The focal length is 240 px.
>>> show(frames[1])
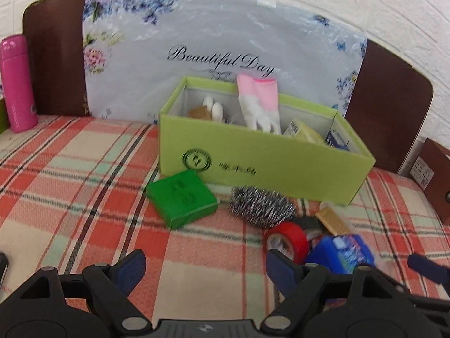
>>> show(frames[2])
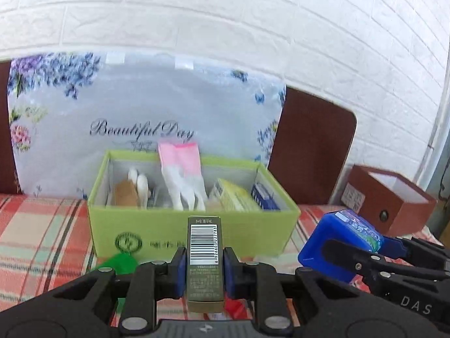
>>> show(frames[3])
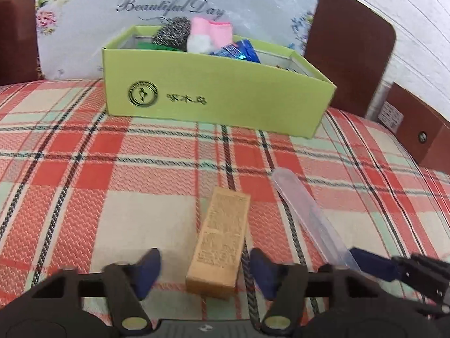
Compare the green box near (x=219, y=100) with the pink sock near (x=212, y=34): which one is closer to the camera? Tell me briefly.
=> Should be the green box.
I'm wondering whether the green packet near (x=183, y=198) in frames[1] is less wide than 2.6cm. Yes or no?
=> No.
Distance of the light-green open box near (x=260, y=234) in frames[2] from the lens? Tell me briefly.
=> The depth is 32.5cm.
